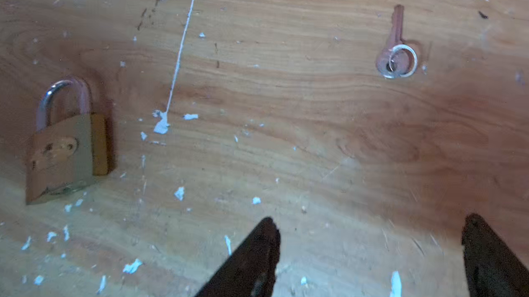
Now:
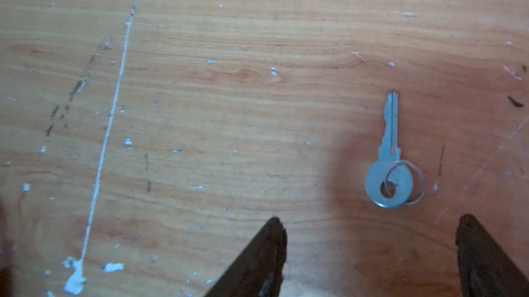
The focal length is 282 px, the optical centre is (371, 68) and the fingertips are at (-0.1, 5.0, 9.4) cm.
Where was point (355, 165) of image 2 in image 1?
[369, 52]
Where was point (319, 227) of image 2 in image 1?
[341, 91]
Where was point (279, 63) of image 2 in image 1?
out of view
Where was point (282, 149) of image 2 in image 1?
[317, 42]
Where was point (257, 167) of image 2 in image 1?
[298, 53]
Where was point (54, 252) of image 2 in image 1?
[145, 106]
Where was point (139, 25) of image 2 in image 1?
out of view
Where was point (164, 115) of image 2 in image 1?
[230, 17]
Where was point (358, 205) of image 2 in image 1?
[370, 78]
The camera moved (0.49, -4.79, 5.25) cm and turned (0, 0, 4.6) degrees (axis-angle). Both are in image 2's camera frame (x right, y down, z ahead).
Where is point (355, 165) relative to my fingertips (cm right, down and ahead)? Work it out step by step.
Match in image 1: (369, 52)
Lens distortion: small
Corrected for the turn = (369, 52) rotated by (0, 0, -4.6) degrees = (368, 52)
Disparity in y = 52 - 165 = -113 px
Pixels from centre = 52 - 68 = -16 px
Depth = (focal length * move down - pixels from centre * move ahead) / disparity = (282 * (-4.79) - (-16) * 5.25) / (-113) = (-1350.78 - (-84)) / (-113) = -1266.78 / (-113) = 11.2 cm
Right of the camera ≈ -0.6 cm
Down from the camera ≈ 3.6 cm
Offset = (right, down, depth) - fingertips = (-0.6, 3.6, 11.2) - (-0.1, 5.0, 9.4) = (-0.5, -1.4, 1.8) cm
Between the fingers? no
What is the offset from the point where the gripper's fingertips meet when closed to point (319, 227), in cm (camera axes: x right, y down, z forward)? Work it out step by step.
Match in image 1: (341, 91)
Lens distortion: small
Corrected for the turn = (341, 91) rotated by (0, 0, -4.6) degrees = (343, 93)
Disparity in y = 93 - 227 = -134 px
Pixels from centre = 93 - 68 = 25 px
Depth = (focal length * move down - pixels from centre * move ahead) / disparity = (282 * (-4.79) - 25 * 5.25) / (-134) = (-1350.78 - 131.25) / (-134) = -1482.03 / (-134) = 11.1 cm
Right of the camera ≈ -2.0 cm
Down from the camera ≈ 5.9 cm
Offset = (right, down, depth) - fingertips = (-2.0, 5.9, 11.1) - (-0.1, 5.0, 9.4) = (-1.9, 0.9, 1.7) cm
Between the fingers? maybe
